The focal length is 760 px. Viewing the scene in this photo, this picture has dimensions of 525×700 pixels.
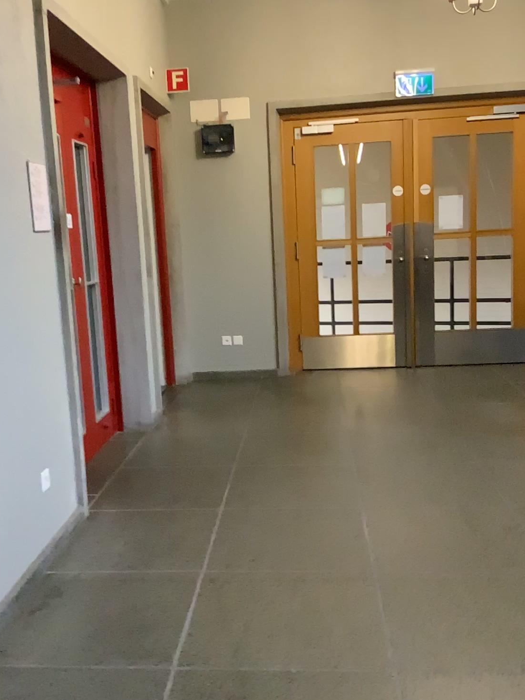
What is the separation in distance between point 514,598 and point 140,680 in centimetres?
138

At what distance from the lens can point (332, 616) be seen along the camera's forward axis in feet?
8.93

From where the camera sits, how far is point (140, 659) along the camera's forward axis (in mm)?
2475

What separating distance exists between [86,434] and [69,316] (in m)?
1.01

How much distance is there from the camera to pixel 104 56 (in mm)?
4489

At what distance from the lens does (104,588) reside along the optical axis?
117 inches

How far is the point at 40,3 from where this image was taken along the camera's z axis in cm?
342

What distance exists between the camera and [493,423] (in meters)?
4.98

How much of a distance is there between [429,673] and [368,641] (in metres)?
0.25

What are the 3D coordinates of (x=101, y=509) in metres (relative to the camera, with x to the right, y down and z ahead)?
(-0.81, 0.80, 3.79)

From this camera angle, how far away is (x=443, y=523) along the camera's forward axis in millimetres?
3493

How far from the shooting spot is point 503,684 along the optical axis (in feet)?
7.57

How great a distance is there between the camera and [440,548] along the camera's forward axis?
3239 millimetres

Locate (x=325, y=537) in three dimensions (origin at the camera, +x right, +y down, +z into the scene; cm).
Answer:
(28, 83, 338)

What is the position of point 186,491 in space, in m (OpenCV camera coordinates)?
(-0.40, 0.74, 4.00)
